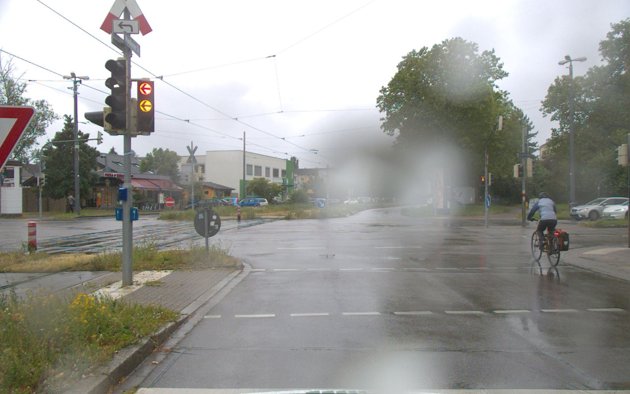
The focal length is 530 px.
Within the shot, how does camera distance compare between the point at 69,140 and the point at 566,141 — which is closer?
the point at 566,141

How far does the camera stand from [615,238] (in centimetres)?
1777

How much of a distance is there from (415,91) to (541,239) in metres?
40.3

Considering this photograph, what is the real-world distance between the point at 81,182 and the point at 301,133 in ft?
82.2

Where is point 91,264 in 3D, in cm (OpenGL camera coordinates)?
(-496, -145, -1147)

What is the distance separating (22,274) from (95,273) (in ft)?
4.51

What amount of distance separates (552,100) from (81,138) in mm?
42063

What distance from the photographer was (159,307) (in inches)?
246

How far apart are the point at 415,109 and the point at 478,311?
43914mm

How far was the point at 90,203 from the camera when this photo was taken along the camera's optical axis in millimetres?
62377

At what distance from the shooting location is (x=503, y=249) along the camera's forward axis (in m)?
15.6

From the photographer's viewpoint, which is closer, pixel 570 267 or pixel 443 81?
pixel 570 267

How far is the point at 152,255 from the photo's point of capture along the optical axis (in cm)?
1146

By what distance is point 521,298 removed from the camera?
8051 millimetres

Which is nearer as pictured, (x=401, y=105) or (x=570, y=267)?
(x=570, y=267)

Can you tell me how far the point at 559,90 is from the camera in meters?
41.3

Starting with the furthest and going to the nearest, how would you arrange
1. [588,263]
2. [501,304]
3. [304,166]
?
[304,166]
[588,263]
[501,304]

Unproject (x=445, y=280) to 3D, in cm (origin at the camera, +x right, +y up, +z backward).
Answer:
(227, -150, -965)

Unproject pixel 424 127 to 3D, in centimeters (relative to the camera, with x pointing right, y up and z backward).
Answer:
(974, 589, -4933)

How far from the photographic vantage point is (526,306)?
24.6ft

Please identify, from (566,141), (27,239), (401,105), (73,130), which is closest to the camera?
(27,239)

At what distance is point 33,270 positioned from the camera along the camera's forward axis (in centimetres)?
1058

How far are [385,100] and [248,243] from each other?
40.8 metres
